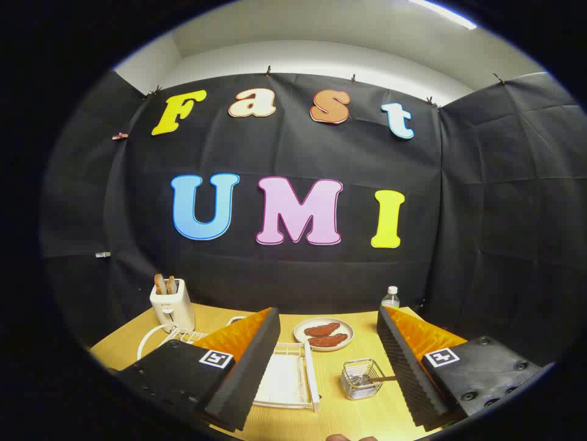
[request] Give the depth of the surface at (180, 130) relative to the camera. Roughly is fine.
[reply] 79 centimetres
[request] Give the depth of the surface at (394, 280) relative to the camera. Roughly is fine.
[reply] 84 centimetres
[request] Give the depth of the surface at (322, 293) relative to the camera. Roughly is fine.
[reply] 81 centimetres
